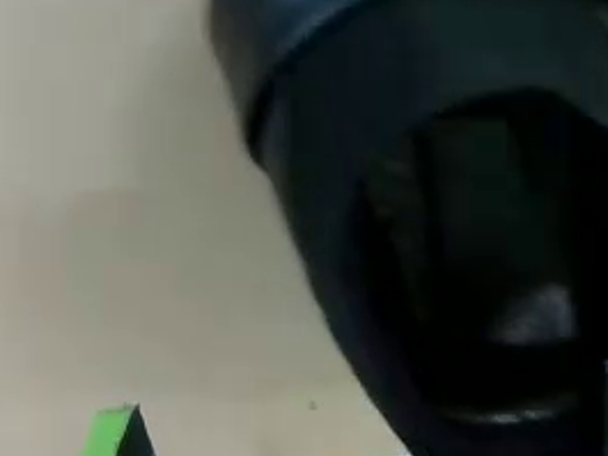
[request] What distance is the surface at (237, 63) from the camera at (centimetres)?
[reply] Maybe 13.2cm.
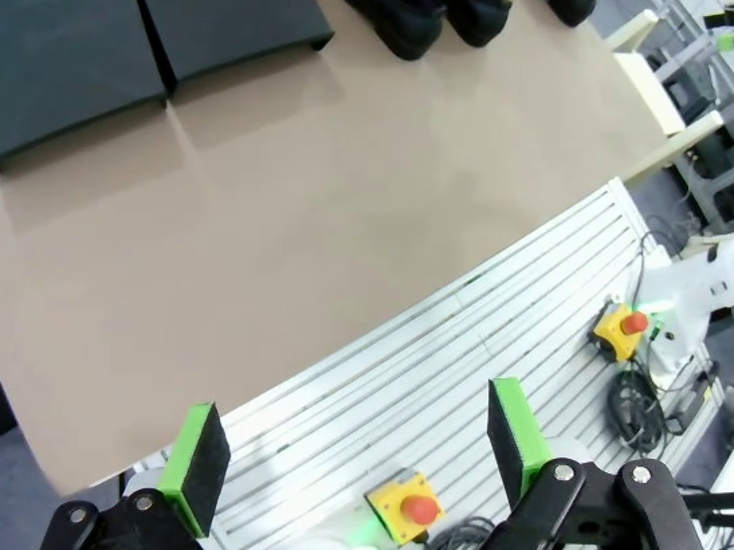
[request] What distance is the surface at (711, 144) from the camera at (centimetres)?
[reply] Maybe 206.7cm.
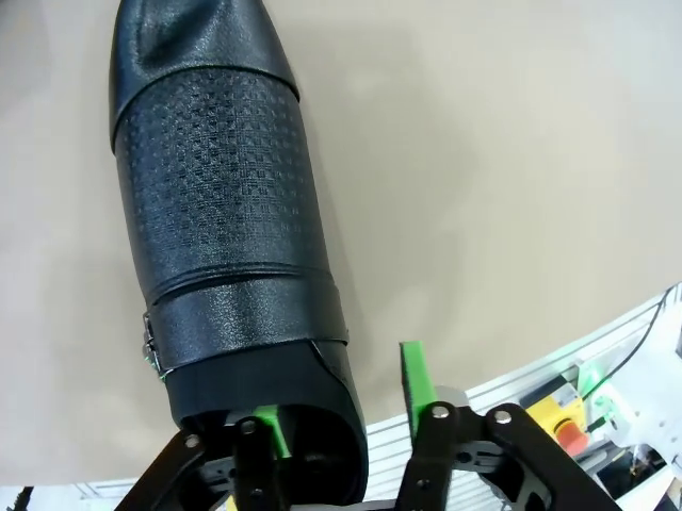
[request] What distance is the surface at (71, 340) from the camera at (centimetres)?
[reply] Maybe 19.8cm.
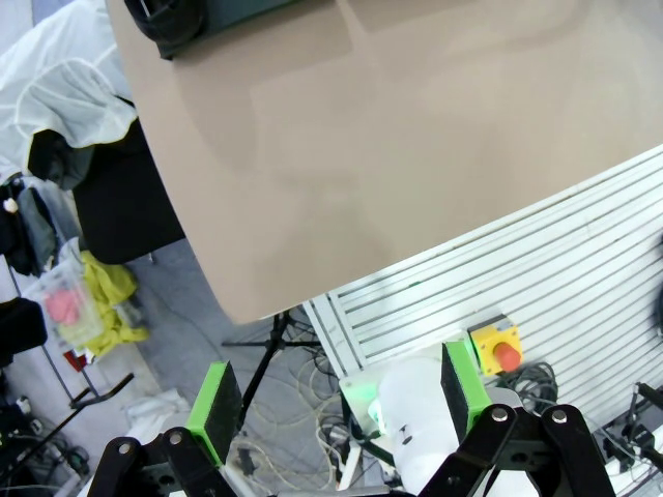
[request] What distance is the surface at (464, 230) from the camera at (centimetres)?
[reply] Maybe 45.5cm.
